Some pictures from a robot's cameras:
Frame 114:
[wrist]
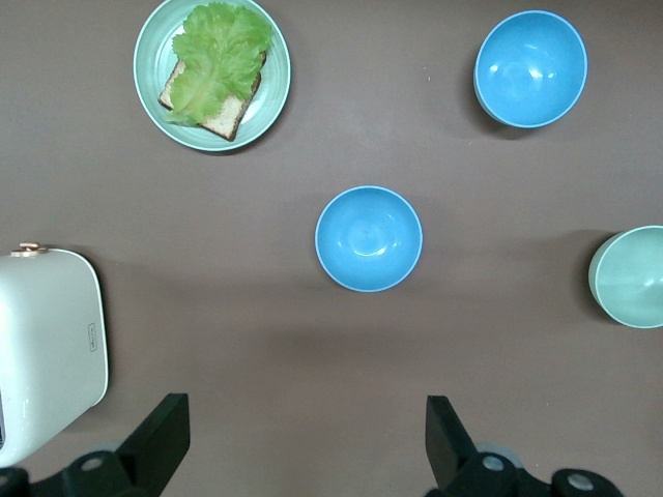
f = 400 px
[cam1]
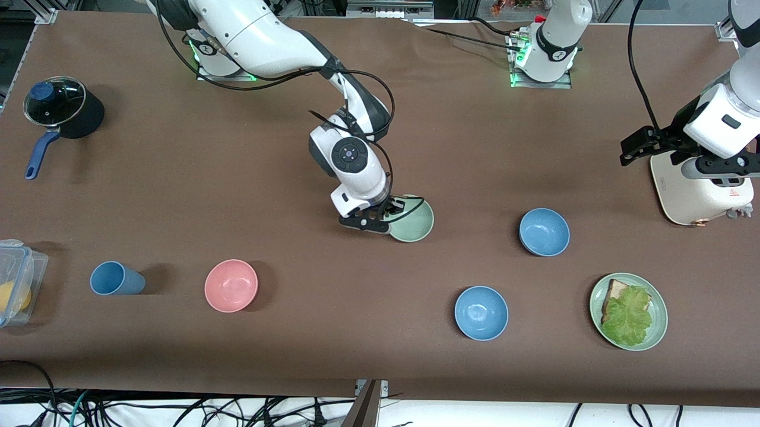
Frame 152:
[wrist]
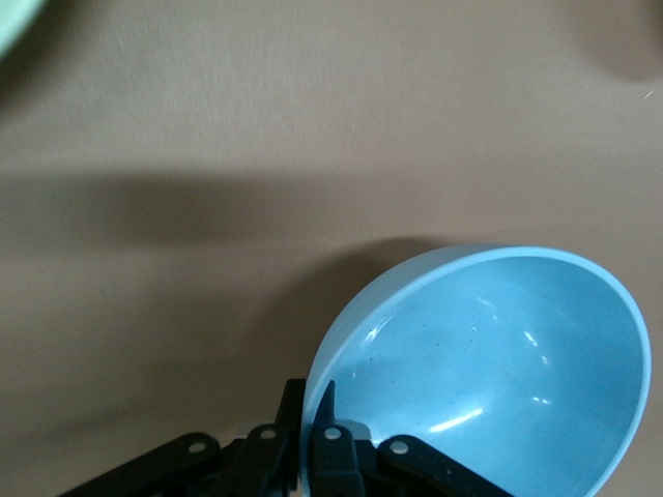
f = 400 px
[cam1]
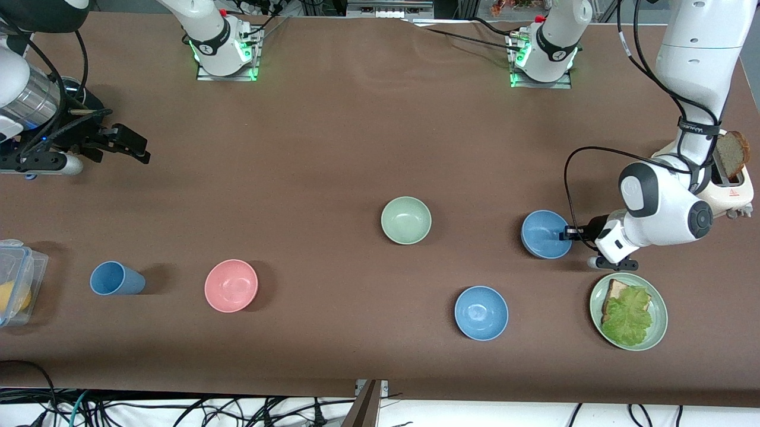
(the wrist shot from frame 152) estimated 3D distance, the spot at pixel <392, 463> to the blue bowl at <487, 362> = 9.8 centimeters
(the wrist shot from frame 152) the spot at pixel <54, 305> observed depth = 14.6 centimeters
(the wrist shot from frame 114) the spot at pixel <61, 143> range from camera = 53.7 centimeters
